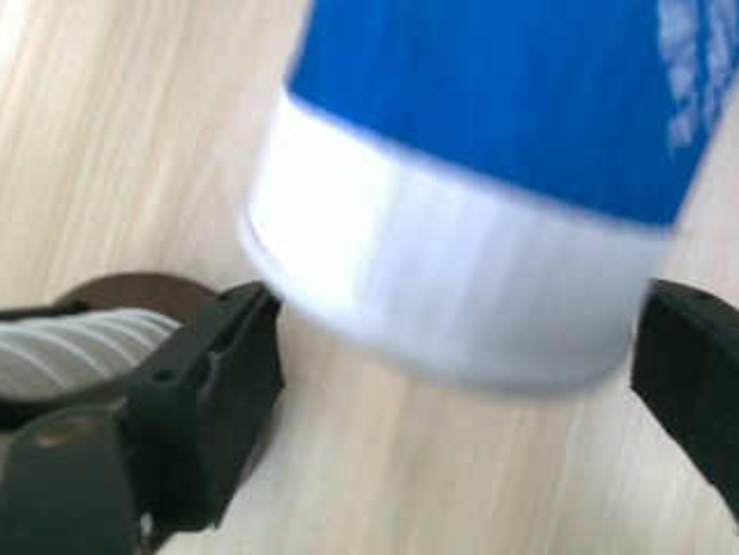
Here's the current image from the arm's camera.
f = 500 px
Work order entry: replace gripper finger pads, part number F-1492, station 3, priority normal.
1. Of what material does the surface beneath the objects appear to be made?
Light wood or wood-effect laminate
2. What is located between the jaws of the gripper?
A blue and white cylindrical object
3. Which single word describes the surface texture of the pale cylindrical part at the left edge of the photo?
Ridged
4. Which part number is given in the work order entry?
The part number given is F-1492.
5. I need to know which of the spot at [227, 278] and the spot at [361, 193] is farther from the camera.
the spot at [227, 278]
